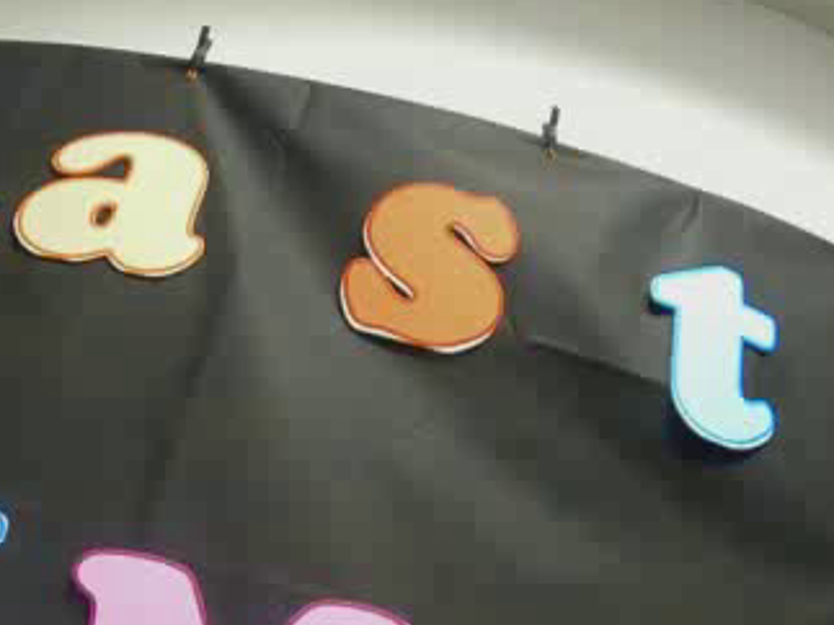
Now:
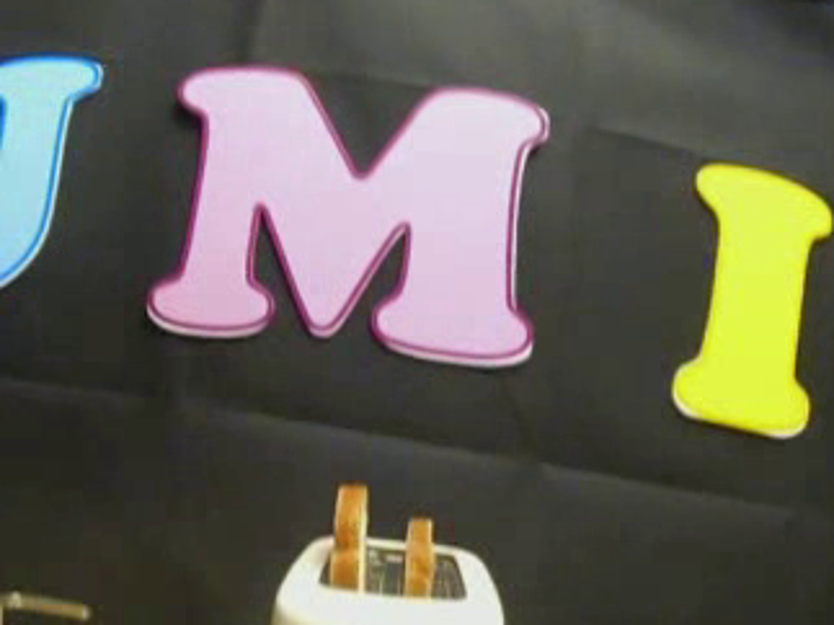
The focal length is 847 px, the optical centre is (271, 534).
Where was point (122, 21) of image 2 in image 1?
[39, 452]
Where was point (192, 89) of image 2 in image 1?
[86, 568]
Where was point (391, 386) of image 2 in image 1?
out of view
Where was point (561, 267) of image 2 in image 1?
out of view
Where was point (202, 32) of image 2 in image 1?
[109, 487]
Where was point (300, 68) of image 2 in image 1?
[190, 560]
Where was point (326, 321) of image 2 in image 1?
out of view
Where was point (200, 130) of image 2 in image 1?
[88, 613]
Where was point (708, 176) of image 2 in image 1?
out of view
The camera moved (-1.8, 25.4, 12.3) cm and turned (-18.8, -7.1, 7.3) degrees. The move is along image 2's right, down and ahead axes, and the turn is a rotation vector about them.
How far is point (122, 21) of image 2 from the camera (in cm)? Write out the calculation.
Same point in image 1: (39, 452)
Lens distortion: too large to triangulate
Estimated depth ≈ 69.6 cm
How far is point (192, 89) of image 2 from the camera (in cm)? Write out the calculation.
Same point in image 1: (86, 568)
Lens distortion: too large to triangulate
Estimated depth ≈ 70.0 cm
